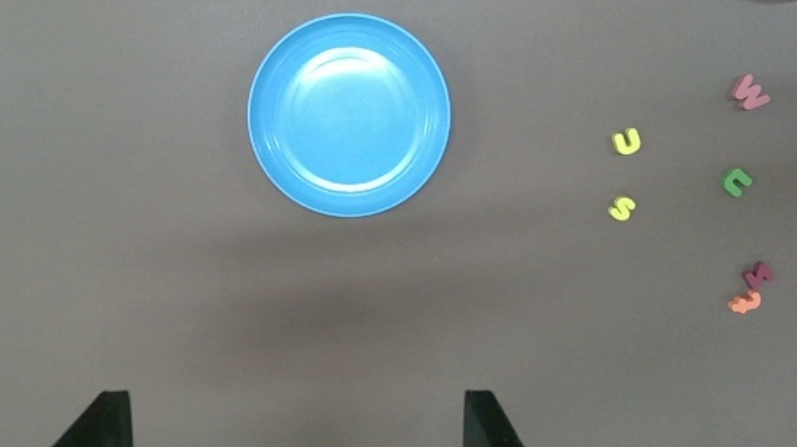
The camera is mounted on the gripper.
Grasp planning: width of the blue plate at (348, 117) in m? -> roughly 0.196 metres
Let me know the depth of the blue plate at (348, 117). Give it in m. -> roughly 0.569 metres
